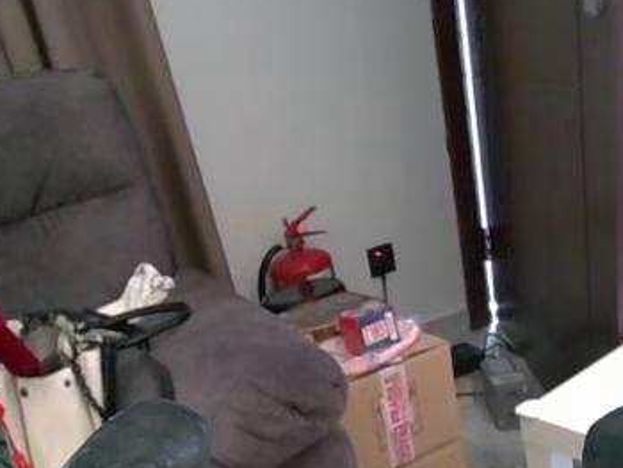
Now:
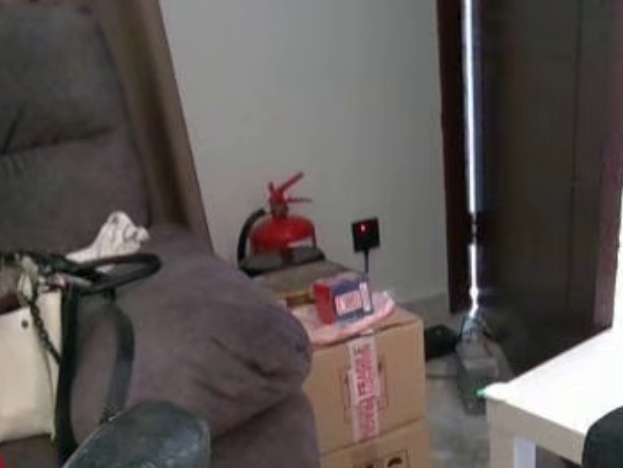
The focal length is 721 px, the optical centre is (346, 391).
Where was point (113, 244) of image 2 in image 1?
[141, 295]
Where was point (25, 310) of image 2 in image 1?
[67, 369]
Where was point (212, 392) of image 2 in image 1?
[255, 436]
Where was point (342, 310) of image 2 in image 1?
[370, 340]
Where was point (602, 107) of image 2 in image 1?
[609, 121]
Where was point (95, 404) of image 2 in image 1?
hidden
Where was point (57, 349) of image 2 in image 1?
[100, 404]
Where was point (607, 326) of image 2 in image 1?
out of view
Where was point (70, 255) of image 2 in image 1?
[101, 309]
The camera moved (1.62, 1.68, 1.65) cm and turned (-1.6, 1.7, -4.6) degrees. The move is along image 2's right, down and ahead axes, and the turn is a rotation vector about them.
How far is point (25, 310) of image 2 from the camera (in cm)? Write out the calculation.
Same point in image 1: (67, 369)
Lens distortion: small
Corrected for the turn = (67, 369) rotated by (1.6, -1.7, 4.6) degrees = (45, 325)
Disparity in x = 45 - 25 = 20 px
Pixels from centre = 45 - 346 = -301 px
Depth = (focal length * move right - pixels from centre * move ahead) / disparity = (721 * 1.62 - (-301) * 1.65) / 20 = (1168.02 - (-496.65)) / 20 = 1664.67 / 20 = 83.2 cm
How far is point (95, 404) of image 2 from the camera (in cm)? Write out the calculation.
Same point in image 1: hidden, so can't triangulate
Depth ~ 78.8 cm
